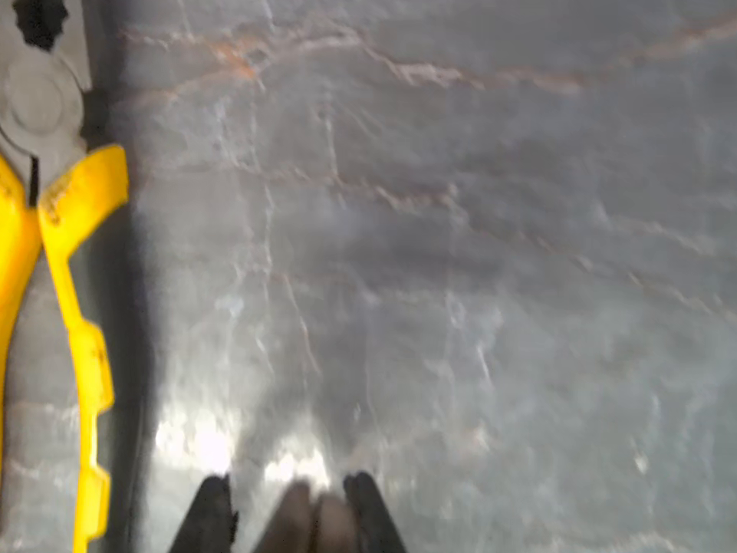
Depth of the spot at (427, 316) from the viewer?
Estimated at 0.131 m.
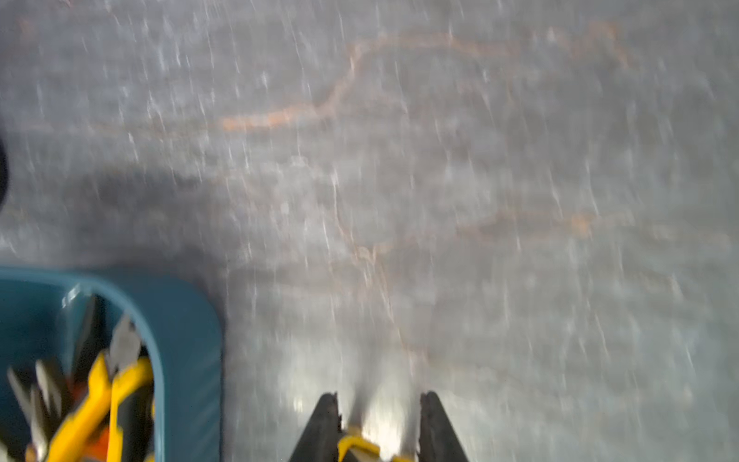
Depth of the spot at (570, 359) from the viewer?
Estimated at 0.182 m.
